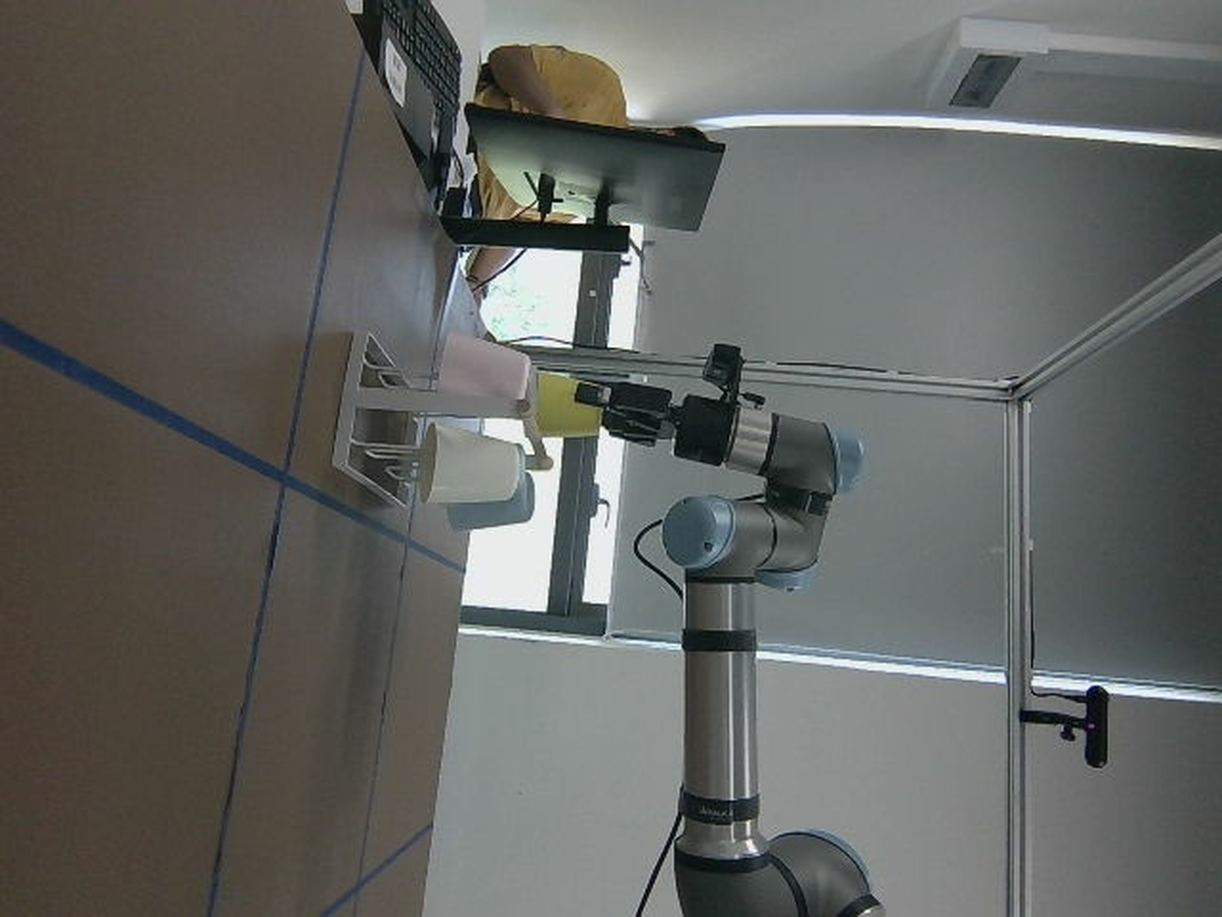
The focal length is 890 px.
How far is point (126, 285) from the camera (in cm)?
47.4
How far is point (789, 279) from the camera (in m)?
2.874
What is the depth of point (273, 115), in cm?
63.0
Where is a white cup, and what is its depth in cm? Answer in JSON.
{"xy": [468, 467], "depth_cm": 81.2}
